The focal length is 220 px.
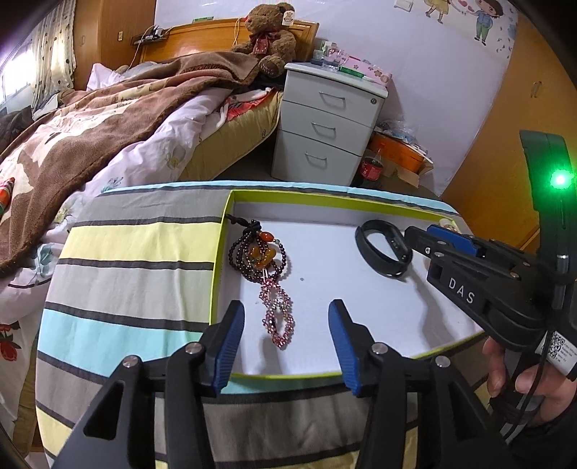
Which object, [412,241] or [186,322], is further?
[412,241]

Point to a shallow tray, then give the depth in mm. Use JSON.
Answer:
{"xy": [325, 201], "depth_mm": 202}

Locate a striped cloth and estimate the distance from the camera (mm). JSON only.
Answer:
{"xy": [137, 252], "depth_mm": 166}

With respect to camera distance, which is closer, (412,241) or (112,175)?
(412,241)

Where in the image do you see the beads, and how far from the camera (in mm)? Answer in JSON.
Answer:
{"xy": [269, 282], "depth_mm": 166}

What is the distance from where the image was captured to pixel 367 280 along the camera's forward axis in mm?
187

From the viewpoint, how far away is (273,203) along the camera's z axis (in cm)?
19.9

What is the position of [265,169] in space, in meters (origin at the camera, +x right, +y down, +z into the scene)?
(-0.103, -0.402, 1.075)

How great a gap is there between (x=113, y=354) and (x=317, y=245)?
0.643 ft

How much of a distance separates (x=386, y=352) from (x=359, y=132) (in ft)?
2.825

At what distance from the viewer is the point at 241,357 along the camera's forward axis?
0.133 metres

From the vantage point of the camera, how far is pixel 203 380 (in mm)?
64

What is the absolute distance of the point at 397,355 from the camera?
71 millimetres

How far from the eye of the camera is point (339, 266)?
0.191 meters

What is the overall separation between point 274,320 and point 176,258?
95mm

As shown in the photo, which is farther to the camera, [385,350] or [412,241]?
[412,241]

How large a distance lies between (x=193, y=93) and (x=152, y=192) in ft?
1.562

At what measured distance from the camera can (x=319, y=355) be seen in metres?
0.142

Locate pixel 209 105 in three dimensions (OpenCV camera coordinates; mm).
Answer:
(-223, -422, 528)

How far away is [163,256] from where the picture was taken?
0.168 m
